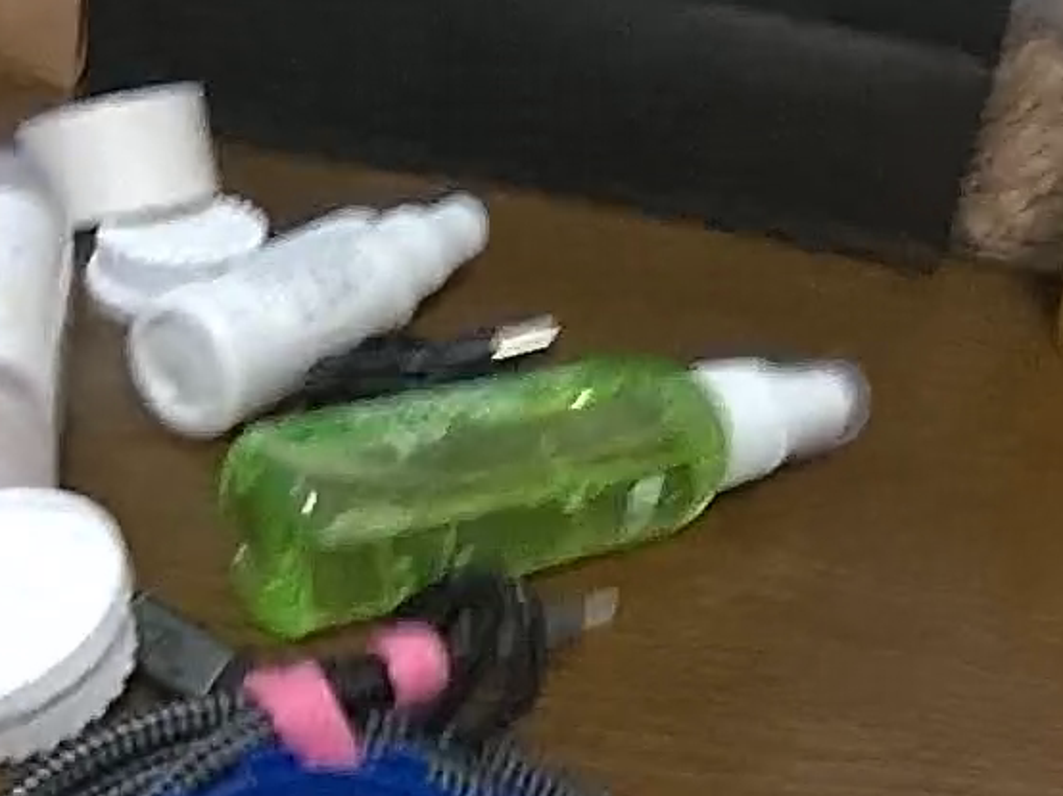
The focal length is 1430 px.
> Does a tool sliding straight from the green bottle at 350,509 to the white lid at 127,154 move toward the image's right edge?
No.
> If the green bottle at 350,509 tows the white lid behind it, which way is the pair heading in the image, right or left?
Right.
> Reading the picture as a north-up map, is the green bottle at 350,509 further south than the white lid?
Yes.
> Treating the picture as a map oriented with south at the top, which is further south: the green bottle at 350,509 or the white lid?
The white lid.
